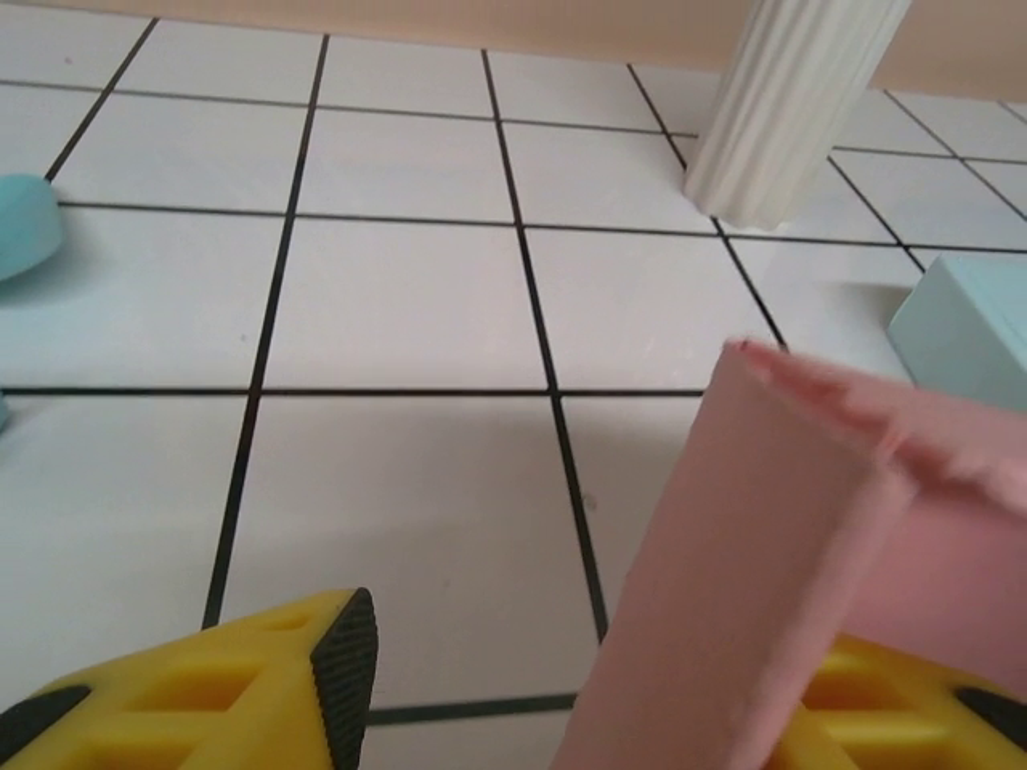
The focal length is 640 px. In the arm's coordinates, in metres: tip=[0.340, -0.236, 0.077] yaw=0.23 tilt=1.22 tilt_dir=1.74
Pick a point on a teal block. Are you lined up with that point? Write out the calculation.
Teal block: pixel (957, 332)
Spot straight below the gripper: (468, 746)
Error right in the picture ≈ 0.168 m
Error up in the picture ≈ 0.133 m
Picture right, in the arm's axes = (cos(yaw), sin(yaw)) = (cos(0.23), sin(0.23)) = (0.974, 0.228)
Picture up, in the arm's axes = (-sin(yaw), cos(yaw)) = (-0.228, 0.974)
Move = error right × picture right + error up × picture up = 0.168 × (0.974, 0.228) + 0.133 × (-0.228, 0.974) = (0.133, 0.168) m
Goal = tip + move = (0.340, -0.236) + (0.133, 0.168) = (0.473, -0.068) m
Distance to move = √(0.133² + 0.168²) = 0.214 m
Lined up (within 0.02 m)? 0.214 ≥ 0.02, so no
